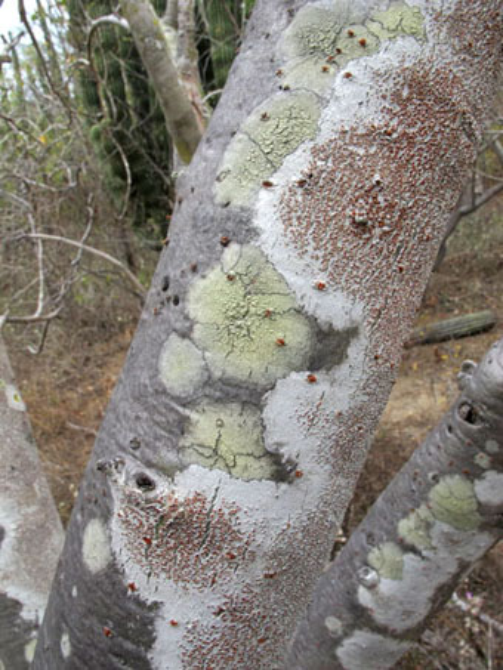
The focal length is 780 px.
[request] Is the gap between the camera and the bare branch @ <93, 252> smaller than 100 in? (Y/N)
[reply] Y
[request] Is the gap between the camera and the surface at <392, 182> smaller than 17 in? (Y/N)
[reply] N
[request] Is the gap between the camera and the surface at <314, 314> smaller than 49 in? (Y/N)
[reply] Y
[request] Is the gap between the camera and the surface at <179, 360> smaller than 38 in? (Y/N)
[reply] Y
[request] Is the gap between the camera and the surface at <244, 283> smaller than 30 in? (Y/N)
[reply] Y
